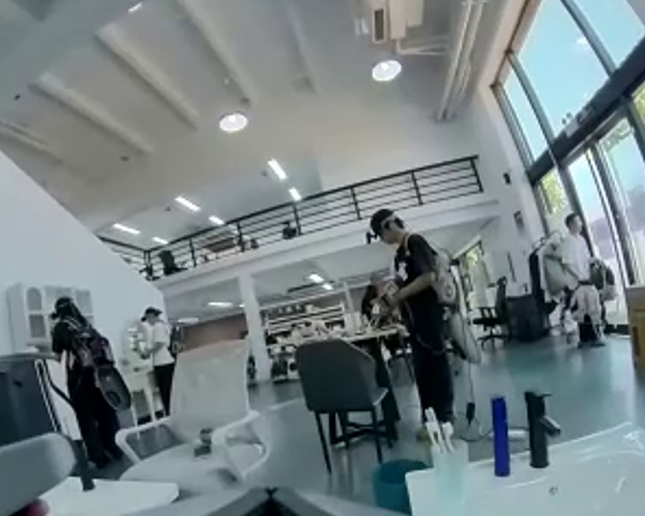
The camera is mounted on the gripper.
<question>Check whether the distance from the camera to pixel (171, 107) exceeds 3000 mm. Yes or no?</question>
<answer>Yes.</answer>
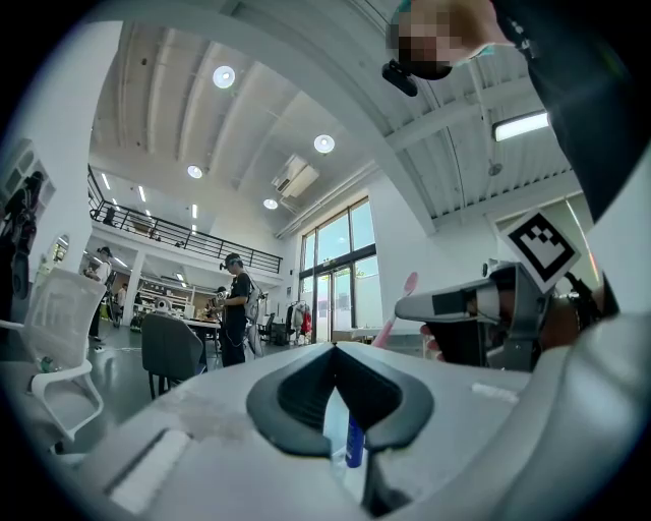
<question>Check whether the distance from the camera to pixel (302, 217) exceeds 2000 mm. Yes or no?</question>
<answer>Yes.</answer>
